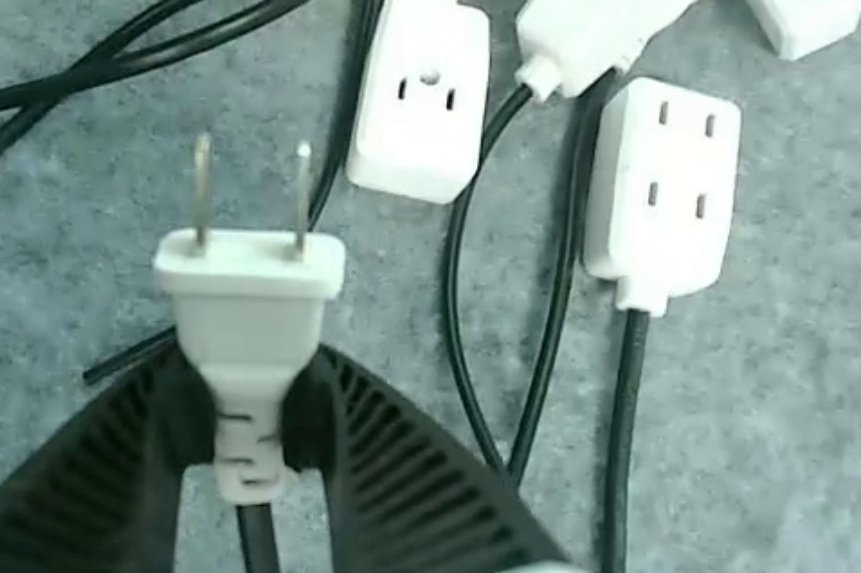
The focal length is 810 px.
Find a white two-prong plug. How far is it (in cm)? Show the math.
Pixel: (251, 291)
Edges: (172, 296), (318, 338)
Size in pixels = √((318 - 172)² + (338 - 296)²) = 152 px
Physical size ≈ 2.1 cm
Depth = focal length · physical size / size in pixels = 810 · 2.1 / 152 = 11.2 cm
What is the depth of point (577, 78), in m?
0.208
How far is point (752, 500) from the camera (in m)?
0.193
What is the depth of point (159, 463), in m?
0.101
